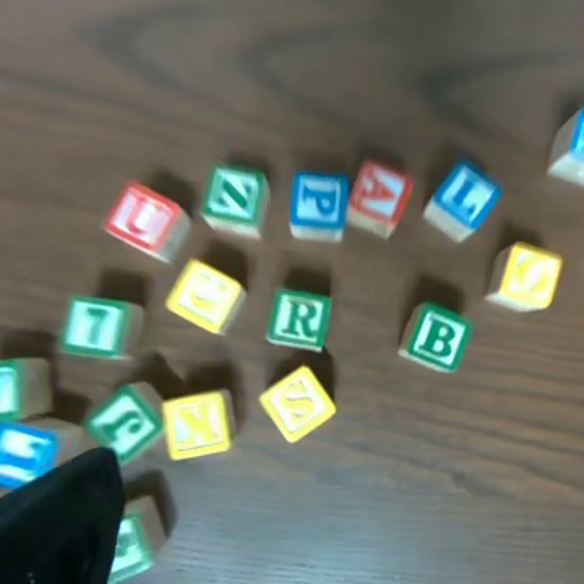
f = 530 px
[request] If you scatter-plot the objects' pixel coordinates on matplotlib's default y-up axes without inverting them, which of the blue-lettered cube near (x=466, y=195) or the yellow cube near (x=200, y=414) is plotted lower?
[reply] the blue-lettered cube
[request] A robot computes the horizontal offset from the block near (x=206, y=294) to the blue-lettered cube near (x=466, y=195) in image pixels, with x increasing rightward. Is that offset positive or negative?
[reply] positive
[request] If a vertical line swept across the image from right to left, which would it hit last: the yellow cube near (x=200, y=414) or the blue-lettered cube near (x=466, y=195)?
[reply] the yellow cube
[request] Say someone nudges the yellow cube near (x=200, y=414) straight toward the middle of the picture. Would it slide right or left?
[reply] right
